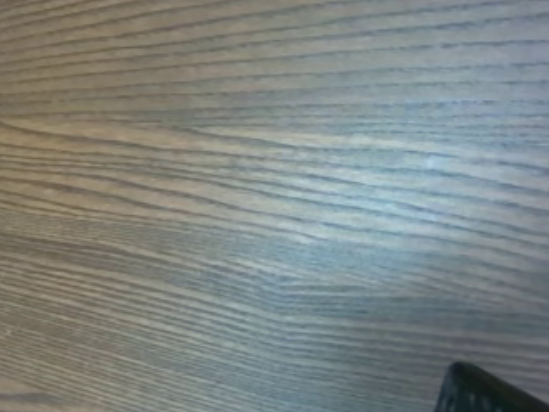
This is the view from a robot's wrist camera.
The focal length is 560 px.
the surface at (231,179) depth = 299 millimetres
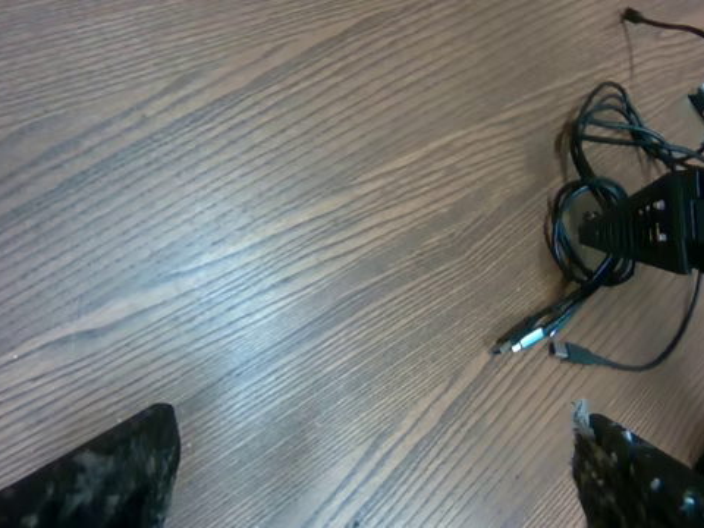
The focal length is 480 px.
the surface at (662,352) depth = 421 millimetres
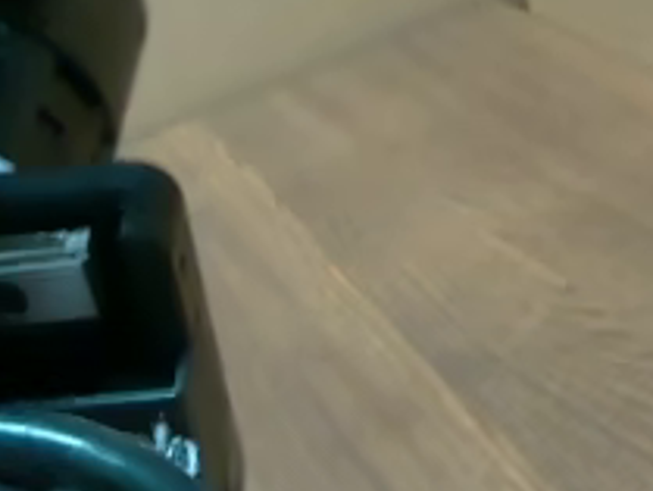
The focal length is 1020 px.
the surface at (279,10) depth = 1058 millimetres
